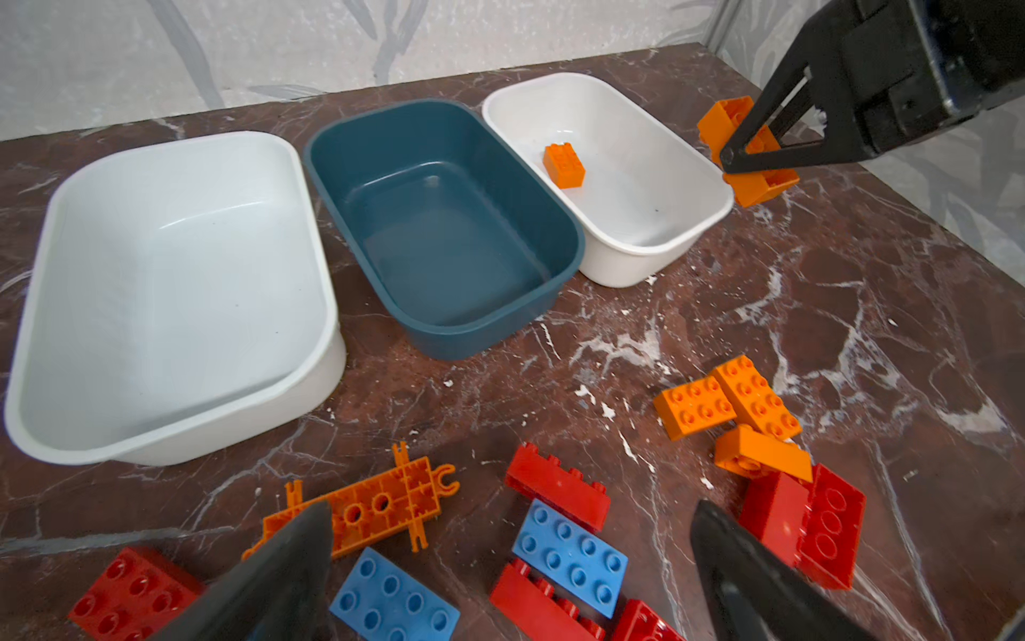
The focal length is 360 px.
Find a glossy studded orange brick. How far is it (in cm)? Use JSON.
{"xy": [692, 406], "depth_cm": 27.1}
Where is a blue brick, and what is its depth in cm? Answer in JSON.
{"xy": [382, 602], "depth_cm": 19.6}
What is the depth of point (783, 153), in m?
0.194
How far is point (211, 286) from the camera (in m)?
0.303
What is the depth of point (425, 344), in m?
0.258
